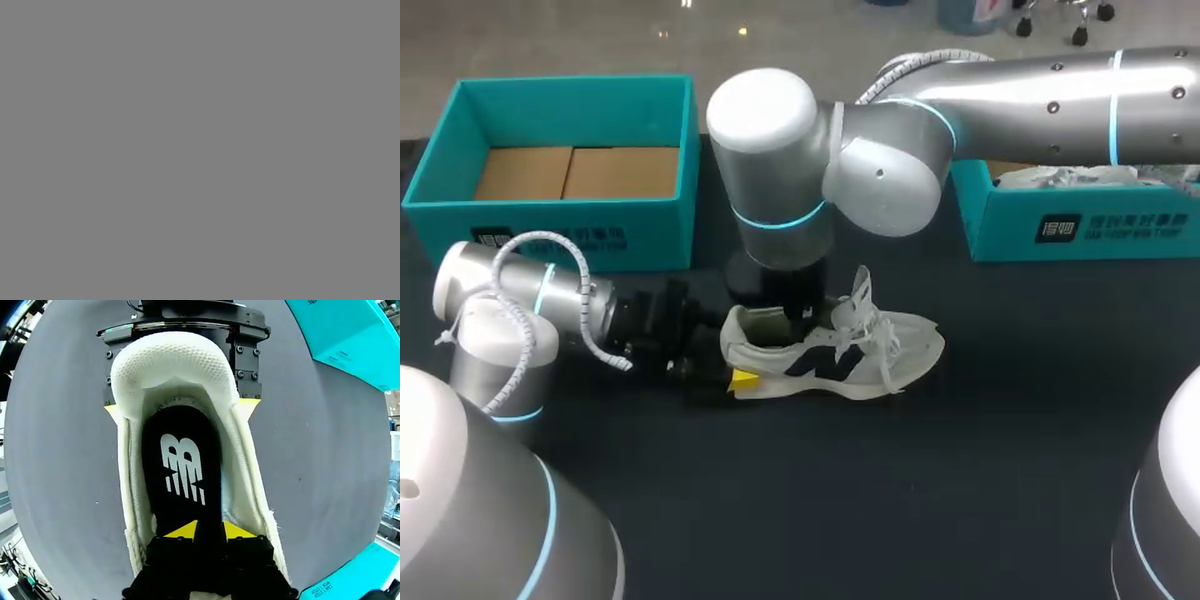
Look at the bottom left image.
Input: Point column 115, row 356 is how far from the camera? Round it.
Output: 9 centimeters.
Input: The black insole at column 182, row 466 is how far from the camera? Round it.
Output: 12 centimeters.
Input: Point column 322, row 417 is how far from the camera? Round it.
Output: 16 centimeters.
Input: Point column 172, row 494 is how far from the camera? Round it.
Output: 12 centimeters.
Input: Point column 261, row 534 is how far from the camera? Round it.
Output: 8 centimeters.
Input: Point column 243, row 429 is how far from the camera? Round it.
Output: 7 centimeters.
